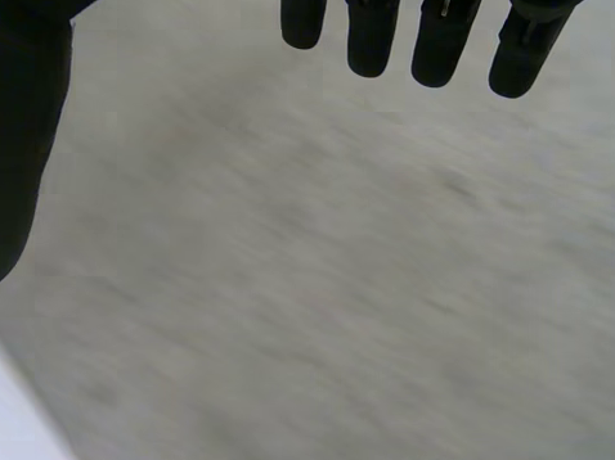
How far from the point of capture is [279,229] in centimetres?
63.7

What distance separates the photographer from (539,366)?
1.907 ft

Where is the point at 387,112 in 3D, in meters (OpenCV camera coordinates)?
(0.103, -0.152, 0.671)

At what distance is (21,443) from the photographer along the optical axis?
0.506m

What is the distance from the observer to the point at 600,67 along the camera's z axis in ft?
2.213

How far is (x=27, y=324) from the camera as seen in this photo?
0.619 m

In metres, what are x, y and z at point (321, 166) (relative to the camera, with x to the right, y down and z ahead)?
(0.017, -0.081, 0.656)

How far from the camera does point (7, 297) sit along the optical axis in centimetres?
62.9

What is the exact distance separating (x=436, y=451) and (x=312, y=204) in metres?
0.322

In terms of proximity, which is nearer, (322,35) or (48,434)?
(48,434)

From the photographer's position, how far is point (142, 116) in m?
0.688

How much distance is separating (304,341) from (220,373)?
107mm

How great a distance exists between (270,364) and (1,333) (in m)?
0.348

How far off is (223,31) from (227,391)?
487 mm

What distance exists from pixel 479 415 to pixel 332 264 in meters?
0.239

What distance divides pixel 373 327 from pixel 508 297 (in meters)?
0.161

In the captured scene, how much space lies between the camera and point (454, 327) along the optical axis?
1.958ft

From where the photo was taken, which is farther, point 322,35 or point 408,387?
point 322,35

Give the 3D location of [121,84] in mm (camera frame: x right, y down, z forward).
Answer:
(-260, -204, 702)

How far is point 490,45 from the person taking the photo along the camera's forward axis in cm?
68.9
